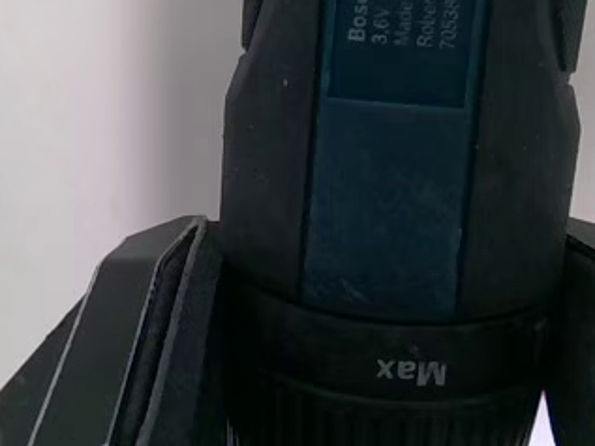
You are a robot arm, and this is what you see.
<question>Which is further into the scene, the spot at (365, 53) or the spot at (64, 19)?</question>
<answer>The spot at (64, 19)</answer>
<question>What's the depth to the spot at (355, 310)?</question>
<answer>7.3 cm</answer>
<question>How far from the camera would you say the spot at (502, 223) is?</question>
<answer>7.1 cm</answer>
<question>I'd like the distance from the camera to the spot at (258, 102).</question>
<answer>7.2 cm</answer>
